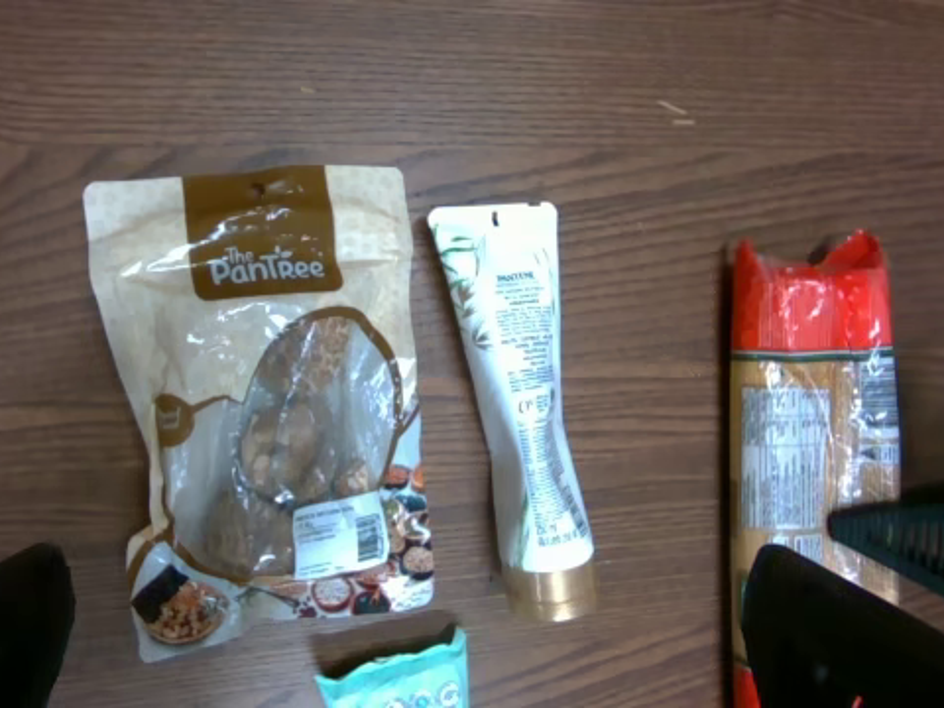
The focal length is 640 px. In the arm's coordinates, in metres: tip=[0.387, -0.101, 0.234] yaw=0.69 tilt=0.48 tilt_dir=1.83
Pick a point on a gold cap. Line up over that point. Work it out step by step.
Gold cap: pixel (549, 596)
Going straight down, the gripper lands at: (299, 415)
Gap right in the picture ≈ 0.119 m
Gap up in the picture ≈ -0.088 m
Picture right, in the arm's axes = (cos(yaw), sin(yaw)) = (cos(0.69), sin(0.69)) = (0.771, 0.637)
Picture up, in the arm's axes = (-sin(yaw), cos(yaw)) = (-0.637, 0.771)
Move = gap right * picture right + gap up * picture up = 0.119 * (0.771, 0.637) + (-0.088) * (-0.637, 0.771) = (0.148, 0.008) m
Goal = tip + move = (0.387, -0.101) + (0.148, 0.008) = (0.535, -0.093) m
Distance to move = sqrt(0.148^2 + 0.008^2) = 0.148 m
Lined up before the move (within 0.02 m)? 0.148 >= 0.02, so no
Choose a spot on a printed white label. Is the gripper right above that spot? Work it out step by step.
Printed white label: pixel (341, 528)
Going straight down, the gripper lands at: (299, 415)
Gap right in the picture ≈ 0.020 m
Gap up in the picture ≈ -0.057 m
Picture right, in the arm's axes = (cos(yaw), sin(yaw)) = (cos(0.69), sin(0.69)) = (0.771, 0.637)
Picture up, in the arm's axes = (-sin(yaw), cos(yaw)) = (-0.637, 0.771)
Move = gap right * picture right + gap up * picture up = 0.020 * (0.771, 0.637) + (-0.057) * (-0.637, 0.771) = (0.052, -0.031) m
Goal = tip + move = (0.387, -0.101) + (0.052, -0.031) = (0.439, -0.132) m
Distance to move = sqrt(0.052^2 + (-0.031)^2) = 0.061 m
Lined up (within 0.02 m)? 0.061 >= 0.02, so no
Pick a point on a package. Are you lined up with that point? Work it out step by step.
Package: pixel (248, 264)
Going straight down, the gripper lands at: (299, 415)
Gap right in the picture ≈ -0.025 m
Gap up in the picture ≈ 0.071 m
Picture right, in the arm's axes = (cos(yaw), sin(yaw)) = (cos(0.69), sin(0.69)) = (0.771, 0.637)
Picture up, in the arm's axes = (-sin(yaw), cos(yaw)) = (-0.637, 0.771)
Move = gap right * picture right + gap up * picture up = -0.025 * (0.771, 0.637) + 0.071 * (-0.637, 0.771) = (-0.065, 0.039) m
Goal = tip + move = (0.387, -0.101) + (-0.065, 0.039) = (0.322, -0.062) m
Distance to move = sqrt((-0.065)^2 + 0.039^2) = 0.076 m
Lined up (within 0.02 m)? 0.076 >= 0.02, so no
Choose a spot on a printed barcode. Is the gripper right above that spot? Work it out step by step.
Printed barcode: pixel (878, 384)
Going straight down, the gripper lands at: (299, 415)
Gap right in the picture ≈ 0.319 m
Gap up in the picture ≈ 0.014 m
Picture right, in the arm's axes = (cos(yaw), sin(yaw)) = (cos(0.69), sin(0.69)) = (0.771, 0.637)
Picture up, in the arm's axes = (-sin(yaw), cos(yaw)) = (-0.637, 0.771)
Move = gap right * picture right + gap up * picture up = 0.319 * (0.771, 0.637) + 0.014 * (-0.637, 0.771) = (0.237, 0.214) m
Goal = tip + move = (0.387, -0.101) + (0.237, 0.214) = (0.624, 0.113) m
Distance to move = sqrt(0.237^2 + 0.214^2) = 0.319 m
Lined up (within 0.02 m)? 0.319 >= 0.02, so no
